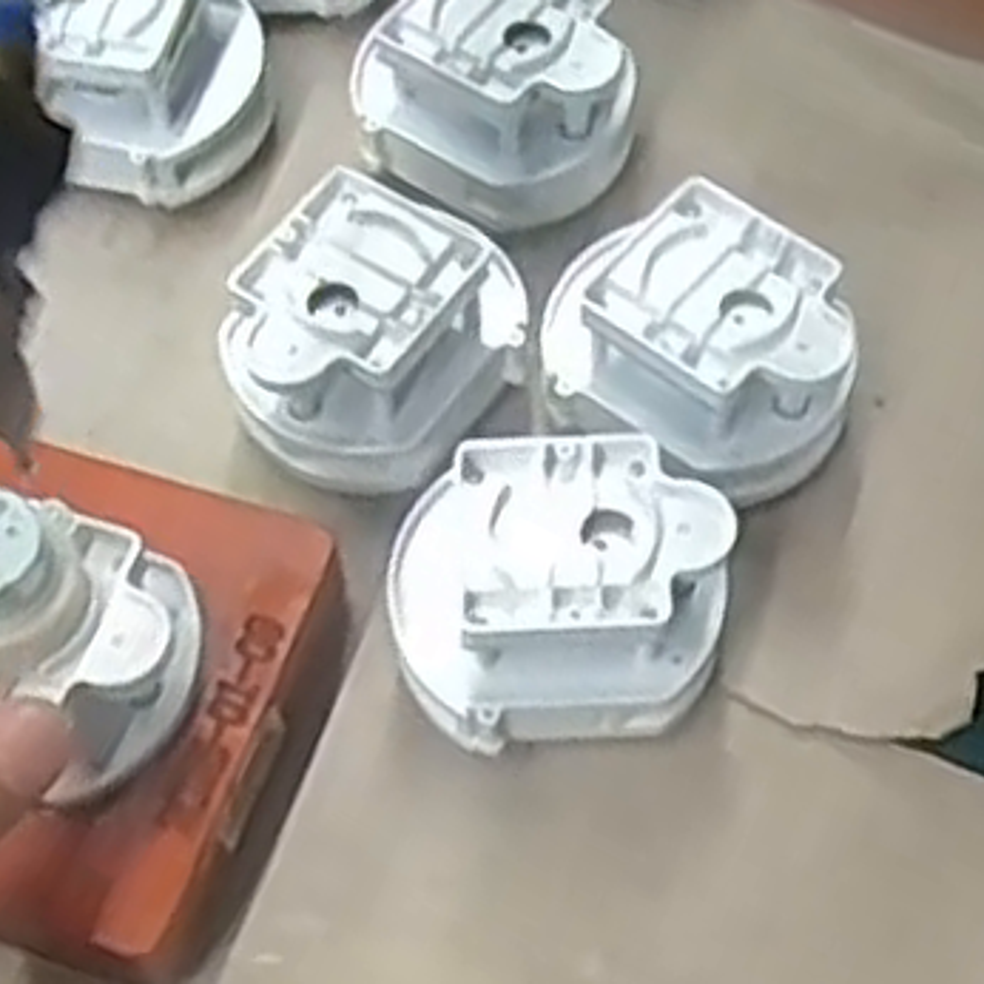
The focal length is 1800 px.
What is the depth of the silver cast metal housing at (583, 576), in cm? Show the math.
Edge pixels: (385, 589), (730, 589)
Actual span ≈ 7.3 cm
Apparent span = 730 − 385 = 345 px
Depth = focal length × actual span / apparent span = 1800 × 7.3 / 345 = 38.1 cm
